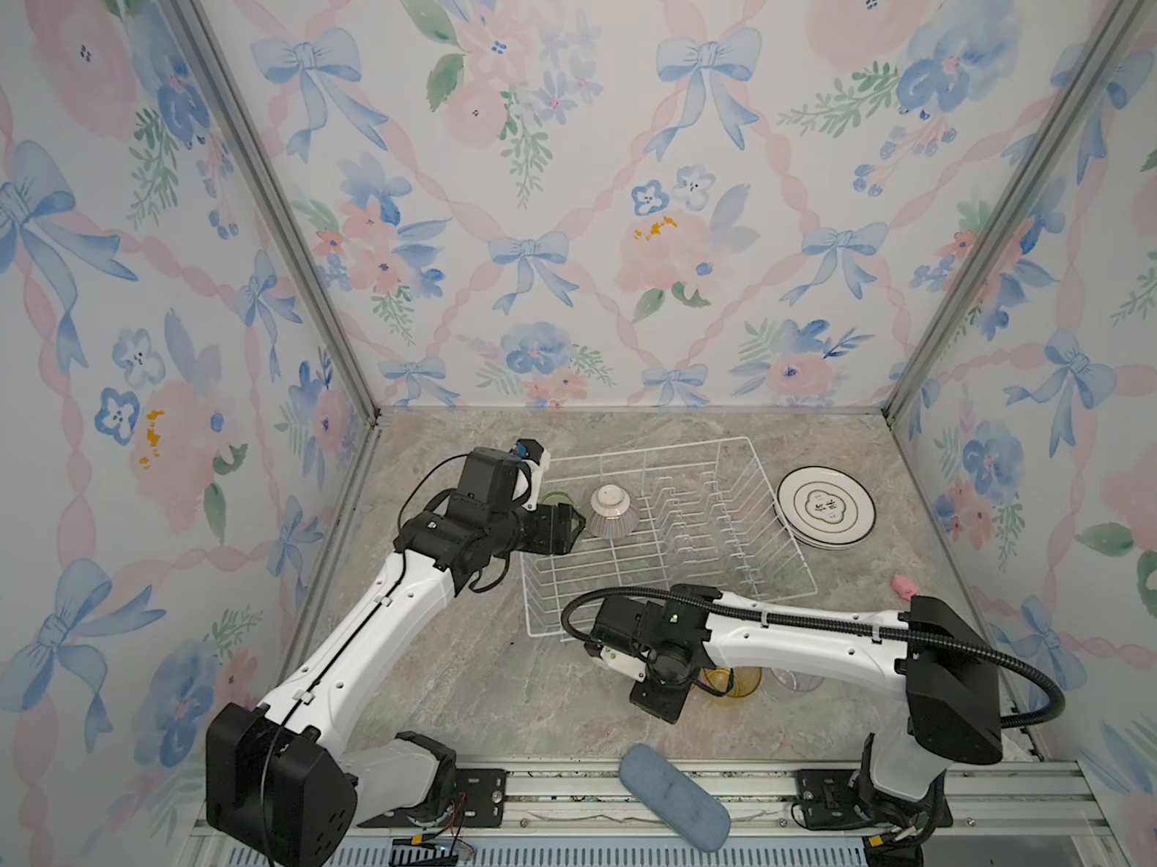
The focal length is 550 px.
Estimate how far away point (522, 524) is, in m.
0.68
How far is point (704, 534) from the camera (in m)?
1.03
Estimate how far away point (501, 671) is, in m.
0.88
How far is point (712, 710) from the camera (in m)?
0.83
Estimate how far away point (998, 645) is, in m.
0.94
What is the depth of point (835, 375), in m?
1.20
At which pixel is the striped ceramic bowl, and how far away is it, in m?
(611, 516), 0.970 m
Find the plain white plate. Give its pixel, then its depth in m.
(823, 506), 1.033 m
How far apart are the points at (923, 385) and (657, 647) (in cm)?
93.4
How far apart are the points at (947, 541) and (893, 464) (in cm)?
18.0
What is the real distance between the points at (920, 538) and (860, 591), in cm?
18.4
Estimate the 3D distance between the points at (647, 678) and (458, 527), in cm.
31.6
